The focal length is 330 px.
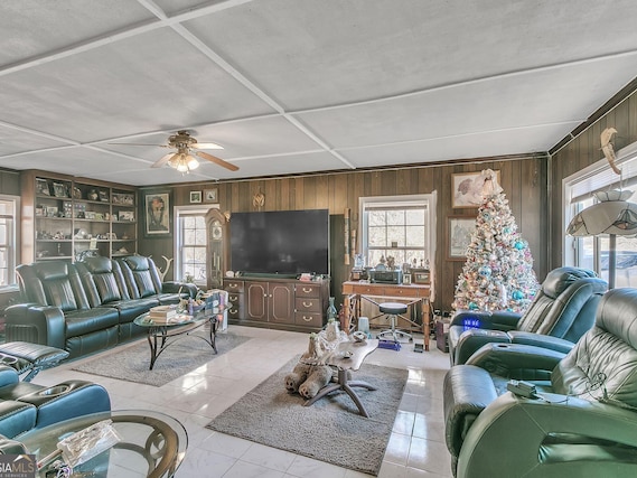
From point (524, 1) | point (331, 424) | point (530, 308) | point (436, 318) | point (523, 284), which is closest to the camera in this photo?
point (524, 1)

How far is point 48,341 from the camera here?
3.48 metres

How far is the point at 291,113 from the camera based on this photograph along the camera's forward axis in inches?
109

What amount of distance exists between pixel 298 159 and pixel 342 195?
1.07 meters

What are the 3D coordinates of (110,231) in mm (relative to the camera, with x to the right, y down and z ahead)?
(-3967, -151, 6268)

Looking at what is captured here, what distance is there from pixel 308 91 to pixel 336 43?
624 millimetres

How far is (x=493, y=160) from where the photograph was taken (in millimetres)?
4432

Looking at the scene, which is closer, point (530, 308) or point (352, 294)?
point (530, 308)

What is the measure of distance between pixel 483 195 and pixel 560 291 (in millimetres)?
1657

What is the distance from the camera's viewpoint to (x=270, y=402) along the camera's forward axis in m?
2.77

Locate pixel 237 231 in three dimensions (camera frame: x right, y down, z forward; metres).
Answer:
(-1.38, -0.14, 5.60)

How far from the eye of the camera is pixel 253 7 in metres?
1.48

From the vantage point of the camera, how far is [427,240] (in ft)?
15.8

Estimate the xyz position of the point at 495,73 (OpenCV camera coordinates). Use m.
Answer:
(1.14, -1.07, 2.09)

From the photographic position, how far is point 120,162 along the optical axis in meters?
4.61

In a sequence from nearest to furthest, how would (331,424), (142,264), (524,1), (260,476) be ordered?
(524,1) < (260,476) < (331,424) < (142,264)

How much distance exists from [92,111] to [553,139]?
14.9 feet

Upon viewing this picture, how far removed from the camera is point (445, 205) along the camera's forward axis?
4.68m

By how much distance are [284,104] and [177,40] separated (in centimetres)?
99

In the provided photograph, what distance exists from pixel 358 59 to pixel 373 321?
3978 mm

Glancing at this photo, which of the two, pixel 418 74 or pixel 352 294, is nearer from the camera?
pixel 418 74

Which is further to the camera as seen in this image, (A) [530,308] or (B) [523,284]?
(B) [523,284]

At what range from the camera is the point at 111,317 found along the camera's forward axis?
4189 mm
